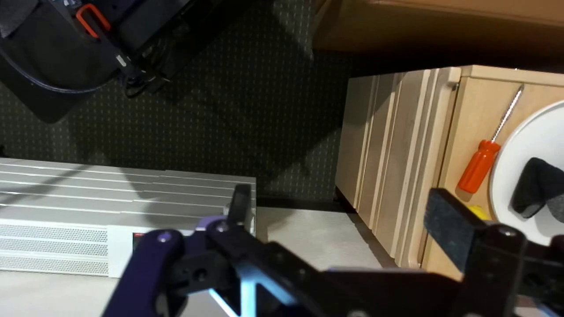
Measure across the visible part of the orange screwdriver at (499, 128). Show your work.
Physical size ≈ 19.1 cm
Edges: (465, 191), (524, 85)
Size in pixels = √((524 - 465)² + (191 - 85)²) = 121 px
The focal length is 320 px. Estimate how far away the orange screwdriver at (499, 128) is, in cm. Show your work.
Depth = focal length · physical size / size in pixels = 320 · 19.1 / 121 = 50.5 cm
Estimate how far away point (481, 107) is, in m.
0.522
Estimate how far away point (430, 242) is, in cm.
59.2
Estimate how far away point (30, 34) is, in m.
0.458
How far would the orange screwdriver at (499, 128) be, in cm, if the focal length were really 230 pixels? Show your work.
Depth = focal length · physical size / size in pixels = 230 · 19.1 / 121 = 36.3 cm
